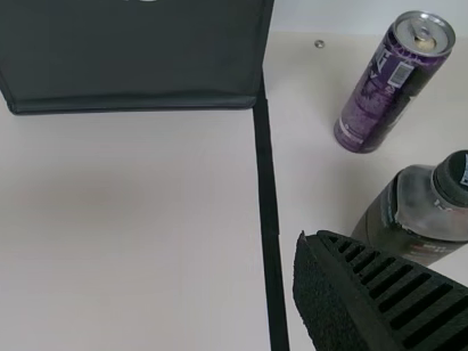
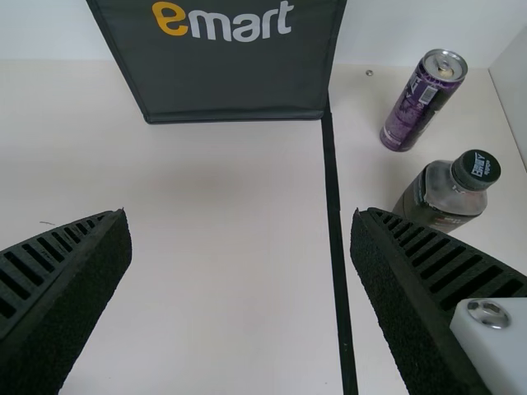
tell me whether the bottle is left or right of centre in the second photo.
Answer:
Right.
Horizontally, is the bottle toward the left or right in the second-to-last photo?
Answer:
Right.
